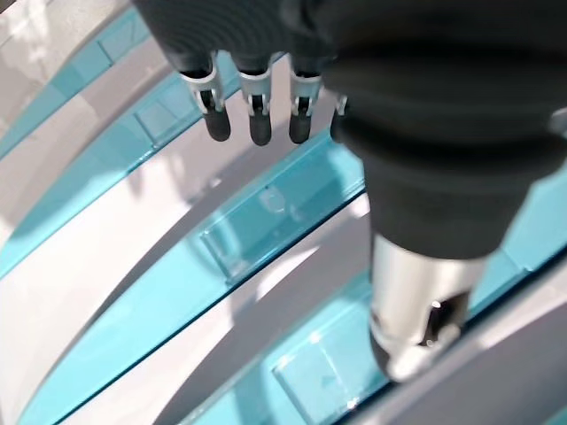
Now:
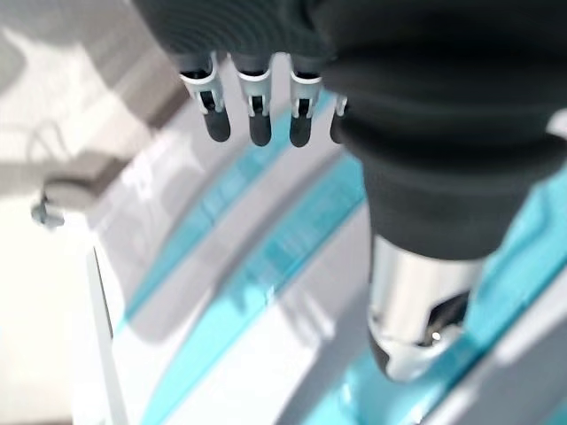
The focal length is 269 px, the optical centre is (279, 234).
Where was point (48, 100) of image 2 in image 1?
out of view
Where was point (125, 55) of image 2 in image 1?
out of view
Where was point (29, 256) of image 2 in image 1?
out of view
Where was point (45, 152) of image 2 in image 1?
out of view
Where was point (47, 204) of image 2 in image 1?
out of view
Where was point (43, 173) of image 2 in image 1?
out of view
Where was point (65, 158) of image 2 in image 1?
out of view
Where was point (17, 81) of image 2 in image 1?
out of view
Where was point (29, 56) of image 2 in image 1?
out of view
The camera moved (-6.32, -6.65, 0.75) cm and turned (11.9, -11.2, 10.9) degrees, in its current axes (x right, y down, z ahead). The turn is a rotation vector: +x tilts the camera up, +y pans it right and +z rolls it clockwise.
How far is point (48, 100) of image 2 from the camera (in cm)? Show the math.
Same point in image 1: out of view, so can't triangulate
Depth ≈ 43.2 cm
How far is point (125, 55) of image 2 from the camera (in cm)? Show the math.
Same point in image 1: out of view, so can't triangulate
Depth ≈ 45.6 cm
